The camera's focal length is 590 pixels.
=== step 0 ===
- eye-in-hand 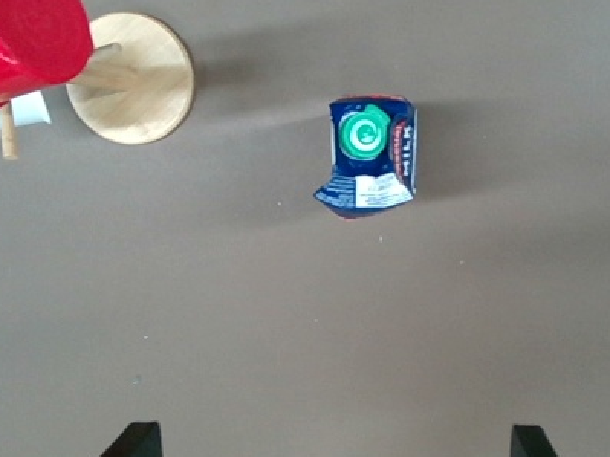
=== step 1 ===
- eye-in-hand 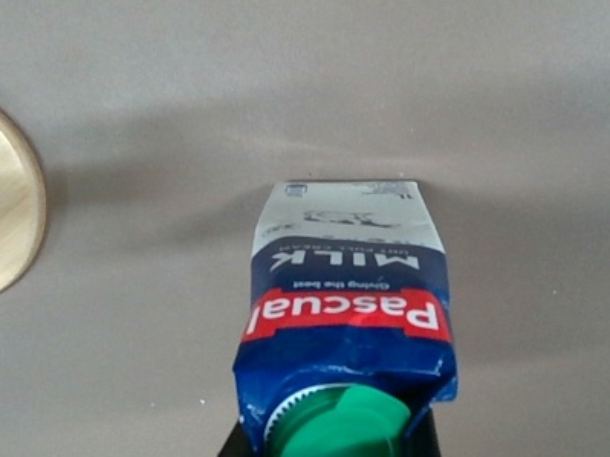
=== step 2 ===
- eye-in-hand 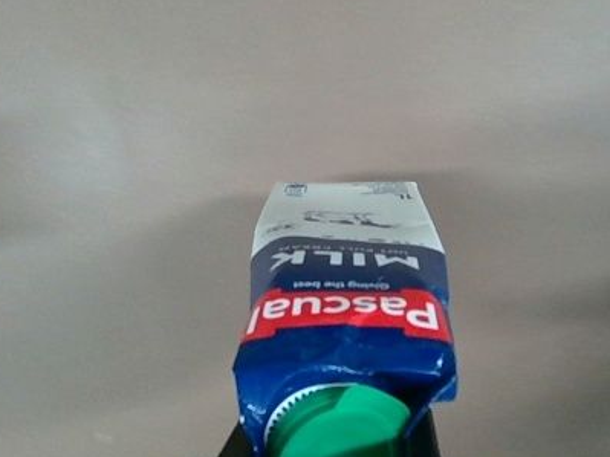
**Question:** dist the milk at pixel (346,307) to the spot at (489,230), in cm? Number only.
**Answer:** 26.7

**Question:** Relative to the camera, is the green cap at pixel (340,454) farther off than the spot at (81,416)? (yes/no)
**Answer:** no

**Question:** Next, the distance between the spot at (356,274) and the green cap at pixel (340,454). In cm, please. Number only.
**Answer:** 5.2

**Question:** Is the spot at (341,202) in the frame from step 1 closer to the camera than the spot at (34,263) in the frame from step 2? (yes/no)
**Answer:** yes

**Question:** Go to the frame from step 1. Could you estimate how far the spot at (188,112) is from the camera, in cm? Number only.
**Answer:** 32.4

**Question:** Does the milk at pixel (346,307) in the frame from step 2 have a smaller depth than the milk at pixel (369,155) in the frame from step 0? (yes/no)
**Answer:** yes

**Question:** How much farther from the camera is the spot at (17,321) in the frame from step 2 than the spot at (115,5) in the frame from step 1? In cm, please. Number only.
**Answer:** 8.7

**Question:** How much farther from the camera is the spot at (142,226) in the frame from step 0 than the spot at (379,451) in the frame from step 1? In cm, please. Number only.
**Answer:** 50.3

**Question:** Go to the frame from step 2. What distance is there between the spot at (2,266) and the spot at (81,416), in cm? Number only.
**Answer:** 11.2

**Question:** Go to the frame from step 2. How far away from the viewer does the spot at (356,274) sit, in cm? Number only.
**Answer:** 16.4

